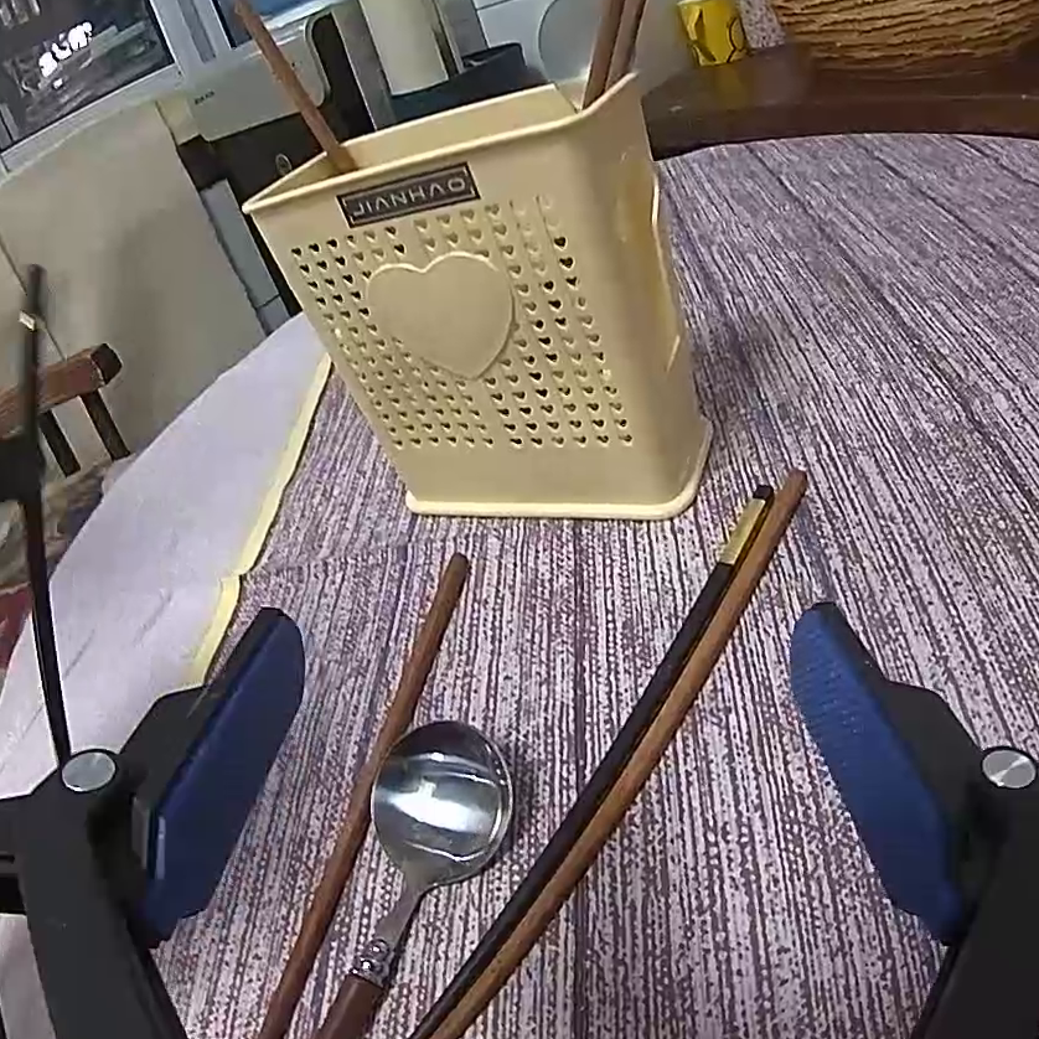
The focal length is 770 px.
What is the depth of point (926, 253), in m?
0.387
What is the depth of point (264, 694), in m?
0.099
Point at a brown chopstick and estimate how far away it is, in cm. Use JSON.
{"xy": [450, 585], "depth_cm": 28.6}
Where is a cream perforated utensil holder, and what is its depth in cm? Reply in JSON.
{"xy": [484, 283], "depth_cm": 24.7}
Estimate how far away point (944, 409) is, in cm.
28.2
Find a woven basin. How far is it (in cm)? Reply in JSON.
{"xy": [925, 4], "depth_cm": 60.3}
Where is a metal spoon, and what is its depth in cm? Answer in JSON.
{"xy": [443, 799], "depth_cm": 18.8}
